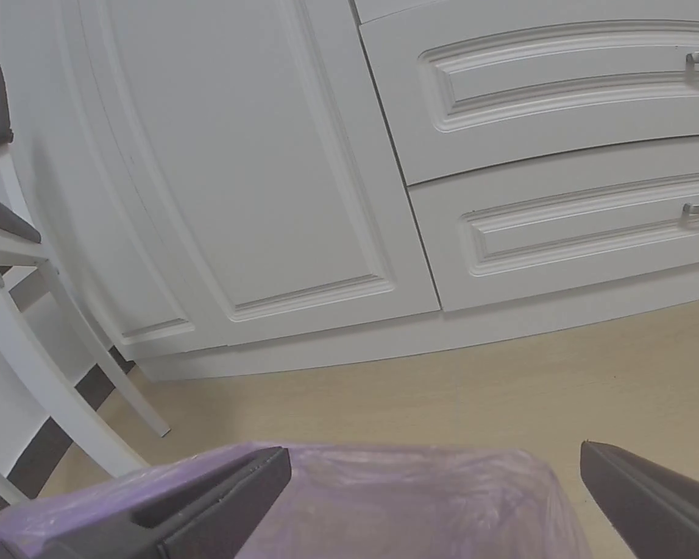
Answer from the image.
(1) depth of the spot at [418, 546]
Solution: 22.5 centimeters from the camera.
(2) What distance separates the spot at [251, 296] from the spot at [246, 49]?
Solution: I get 34.4 centimeters.
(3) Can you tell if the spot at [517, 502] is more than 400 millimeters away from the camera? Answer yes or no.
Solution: No.
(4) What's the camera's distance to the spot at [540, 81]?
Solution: Somewhere near 24.9 centimeters.
